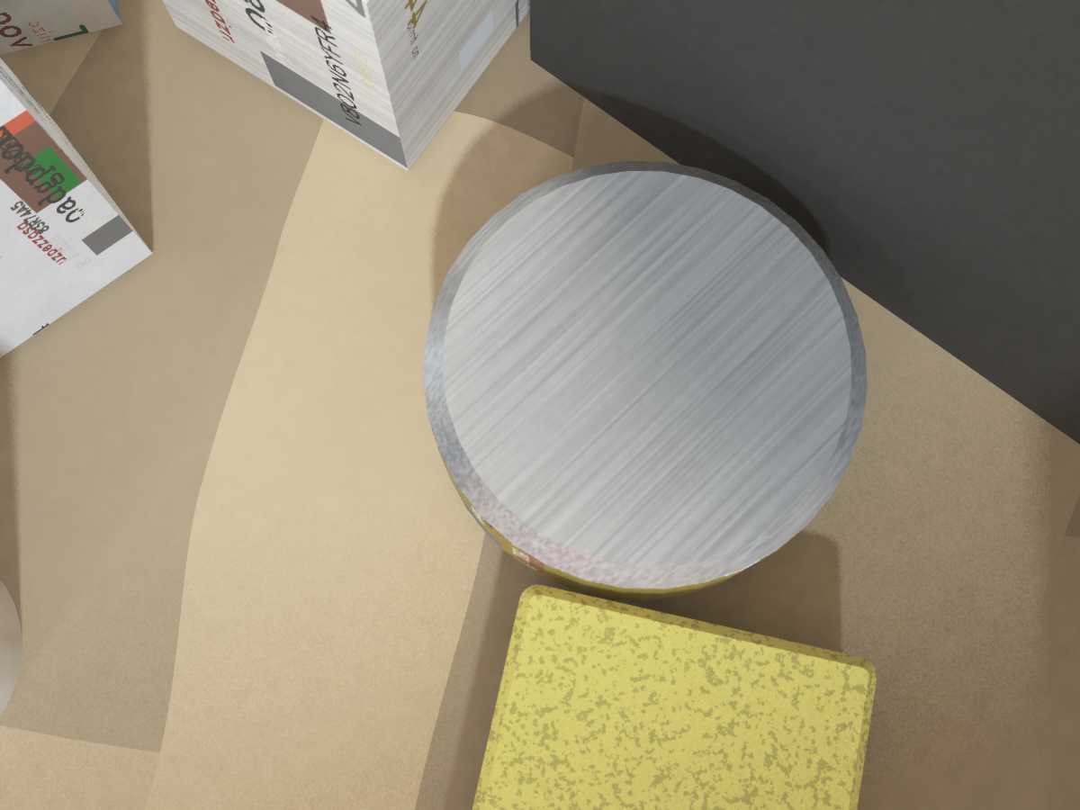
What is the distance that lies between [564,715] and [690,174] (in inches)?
4.19

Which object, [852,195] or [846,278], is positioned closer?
[852,195]

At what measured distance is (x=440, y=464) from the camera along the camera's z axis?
0.822 ft

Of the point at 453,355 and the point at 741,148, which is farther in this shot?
the point at 741,148

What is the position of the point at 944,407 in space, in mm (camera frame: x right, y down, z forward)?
(88, 0, 254)

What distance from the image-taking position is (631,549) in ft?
0.693

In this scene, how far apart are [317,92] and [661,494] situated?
0.118 metres

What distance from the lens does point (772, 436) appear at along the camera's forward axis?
0.216 meters

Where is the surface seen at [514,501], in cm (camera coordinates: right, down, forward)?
(-0.5, 1.8, 21.3)

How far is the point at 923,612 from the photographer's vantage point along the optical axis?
9.58 inches

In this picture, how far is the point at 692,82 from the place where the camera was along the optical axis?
0.767 ft

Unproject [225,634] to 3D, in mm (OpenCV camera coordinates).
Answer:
(-65, 47, 242)

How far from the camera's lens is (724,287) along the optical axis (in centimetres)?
22.3

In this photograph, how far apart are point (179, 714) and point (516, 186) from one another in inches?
5.30

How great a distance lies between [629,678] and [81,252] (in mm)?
141

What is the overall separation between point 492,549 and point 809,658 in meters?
0.069

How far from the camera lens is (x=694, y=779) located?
0.210 metres

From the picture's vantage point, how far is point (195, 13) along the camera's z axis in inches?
10.16

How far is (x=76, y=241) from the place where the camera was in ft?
0.781

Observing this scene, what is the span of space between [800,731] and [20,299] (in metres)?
0.177
